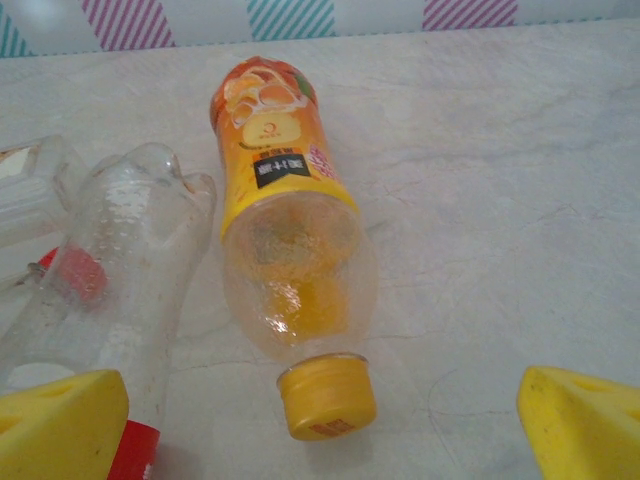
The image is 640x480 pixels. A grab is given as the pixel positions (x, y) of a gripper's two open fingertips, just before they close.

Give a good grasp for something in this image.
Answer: [[250, 434], [410, 400]]

